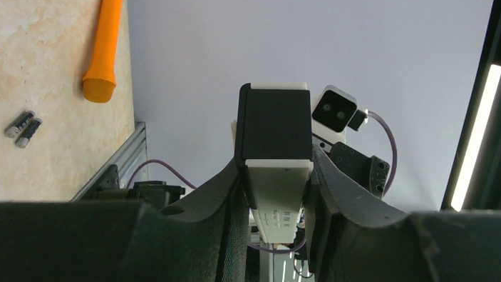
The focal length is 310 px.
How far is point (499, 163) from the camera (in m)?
2.28
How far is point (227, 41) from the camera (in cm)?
78.4
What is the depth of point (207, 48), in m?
0.78
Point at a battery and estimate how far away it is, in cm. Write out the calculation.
Position in the image: (21, 121)
Opposite edges: (7, 136), (32, 111)
Size in pixels = √((32 − 7)² + (136 − 111)²) = 35 px
True size ≈ 3.9 cm
Distance from the camera = focal length × true size / size in pixels = 310 × 3.9 / 35 = 34.5 cm
